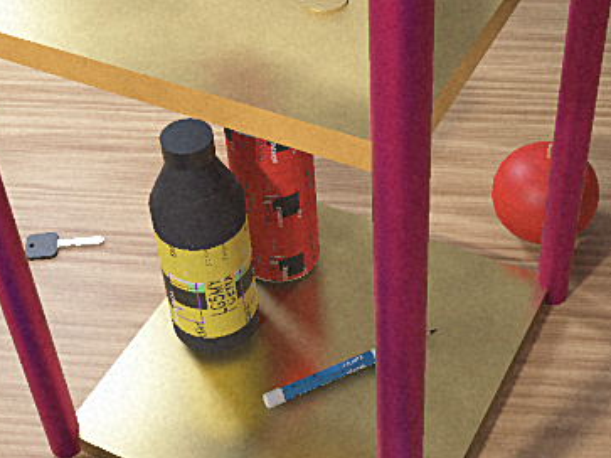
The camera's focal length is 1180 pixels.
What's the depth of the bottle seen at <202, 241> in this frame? Approximately 671 mm
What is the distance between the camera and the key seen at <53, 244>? Approximately 832 mm
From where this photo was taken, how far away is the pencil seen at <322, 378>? Approximately 714 mm
